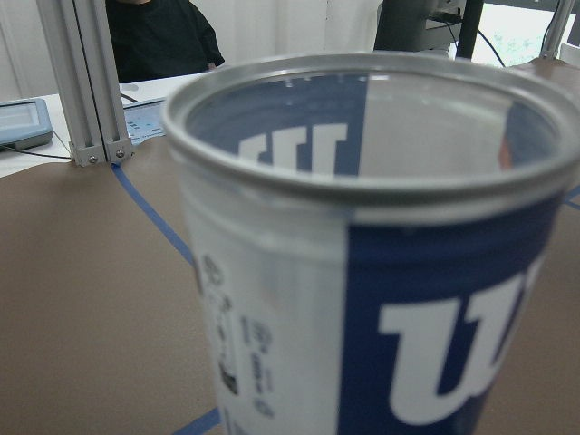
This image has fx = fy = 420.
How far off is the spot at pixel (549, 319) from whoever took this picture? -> 0.326m
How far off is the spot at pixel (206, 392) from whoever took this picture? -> 0.263m
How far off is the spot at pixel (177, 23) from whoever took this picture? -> 1.412m
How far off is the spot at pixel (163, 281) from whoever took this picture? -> 0.349m
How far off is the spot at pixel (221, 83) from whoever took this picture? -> 0.154m
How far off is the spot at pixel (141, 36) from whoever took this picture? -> 1.314m
